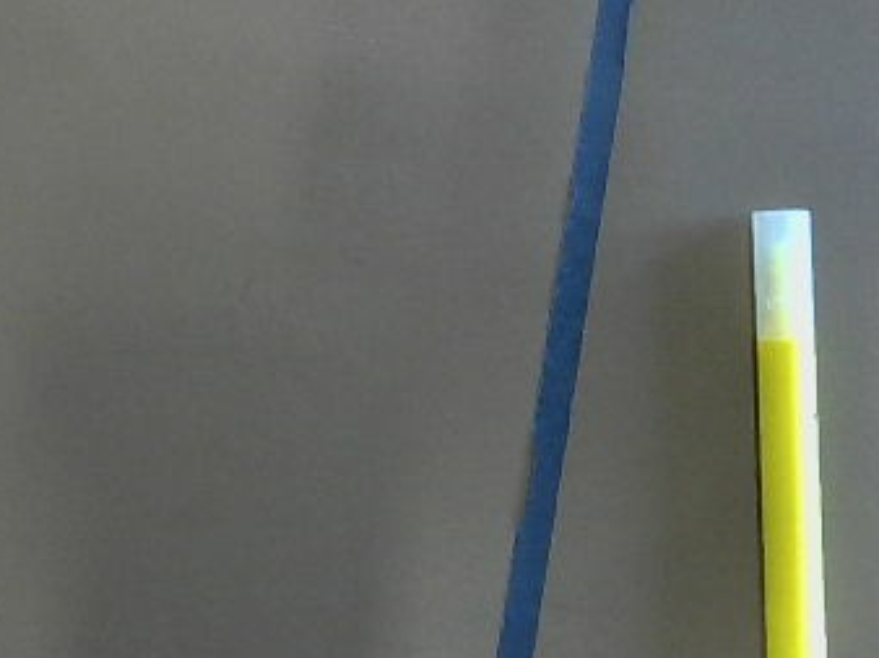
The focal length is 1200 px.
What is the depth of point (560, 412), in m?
0.342
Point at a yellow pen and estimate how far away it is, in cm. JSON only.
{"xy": [791, 464], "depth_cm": 32.8}
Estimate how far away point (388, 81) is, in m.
0.350
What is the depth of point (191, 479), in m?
0.346
